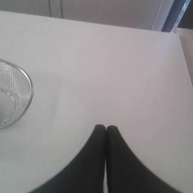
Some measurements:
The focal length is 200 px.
Depth of the white tabletop at (131, 80) from the viewer? Tell me briefly. Answer: 559 mm.
Which is the closer of the two, the basket at (2, 80) or the spot at pixel (136, 160)? Tell me briefly. Answer: the spot at pixel (136, 160)
What's the distance from my viewpoint to the spot at pixel (8, 111)? Tell me briefly. Answer: The depth is 475 mm.
